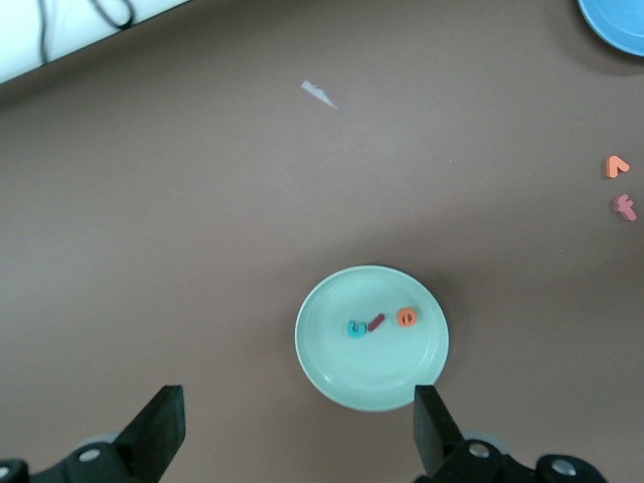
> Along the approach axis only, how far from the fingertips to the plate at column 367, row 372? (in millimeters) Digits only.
352
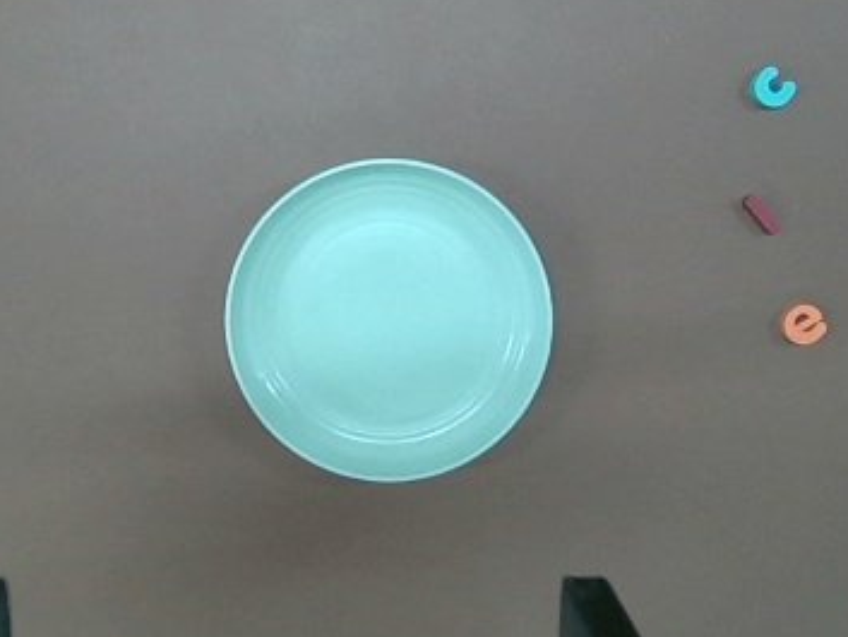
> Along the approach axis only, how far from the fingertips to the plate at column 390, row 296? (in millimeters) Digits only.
418
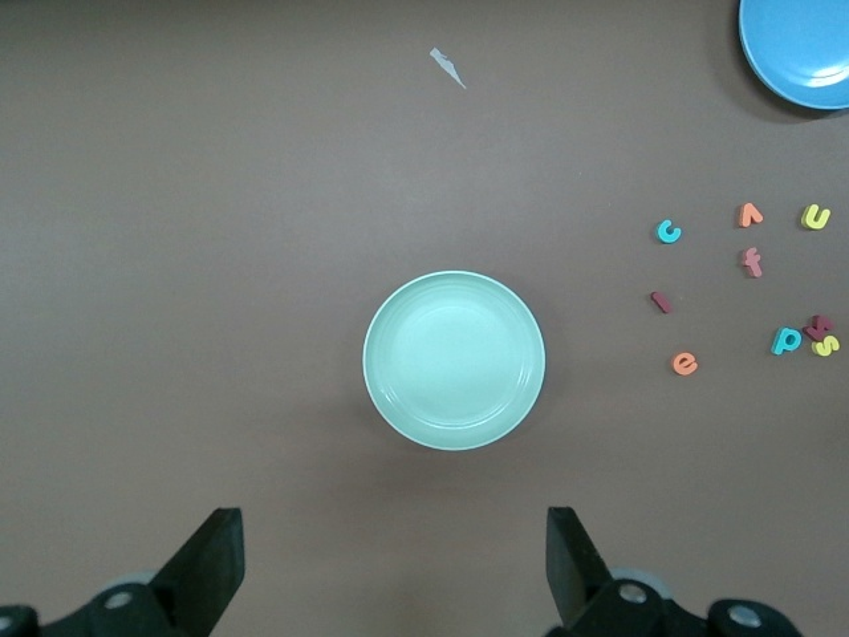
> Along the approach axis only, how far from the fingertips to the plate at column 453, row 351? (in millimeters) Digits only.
413
